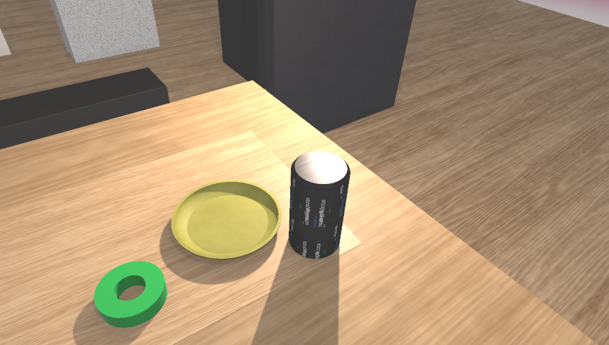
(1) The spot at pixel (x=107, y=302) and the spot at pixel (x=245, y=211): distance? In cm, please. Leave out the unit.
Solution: 19.8
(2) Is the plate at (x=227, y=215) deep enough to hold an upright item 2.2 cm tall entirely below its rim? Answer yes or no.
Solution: no
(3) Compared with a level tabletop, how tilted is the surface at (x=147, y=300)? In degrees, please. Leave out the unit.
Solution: 0
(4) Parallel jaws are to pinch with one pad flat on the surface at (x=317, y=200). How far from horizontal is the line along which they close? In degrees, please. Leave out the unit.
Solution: 0
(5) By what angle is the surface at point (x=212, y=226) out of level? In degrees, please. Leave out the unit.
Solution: 0
